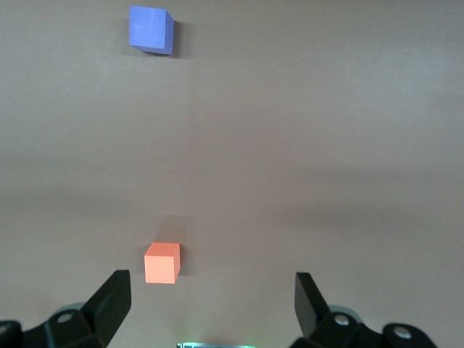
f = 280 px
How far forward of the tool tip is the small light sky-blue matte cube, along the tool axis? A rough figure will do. The fingertips would come level with the small light sky-blue matte cube after a forward move of 33 centimeters.
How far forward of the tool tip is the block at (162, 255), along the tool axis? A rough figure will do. The fingertips would come level with the block at (162, 255) after a forward move of 39 centimeters.
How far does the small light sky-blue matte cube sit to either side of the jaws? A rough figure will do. To line the gripper up with the small light sky-blue matte cube, it needs to move 12 centimeters left.
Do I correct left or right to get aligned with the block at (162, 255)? In the photo, the block at (162, 255) is found to the left of the gripper.
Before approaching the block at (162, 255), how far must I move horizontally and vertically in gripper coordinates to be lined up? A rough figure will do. The alignment correction needed for the block at (162, 255) in the gripper frame is 13 centimeters left and 15 centimeters down.
